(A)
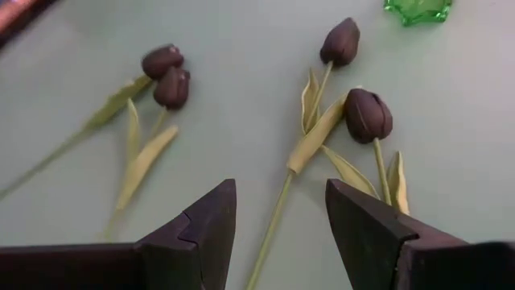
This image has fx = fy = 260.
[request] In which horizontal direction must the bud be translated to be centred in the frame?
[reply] left
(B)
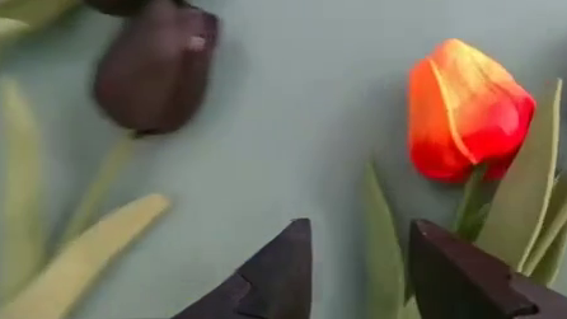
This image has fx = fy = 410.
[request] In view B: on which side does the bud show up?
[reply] left
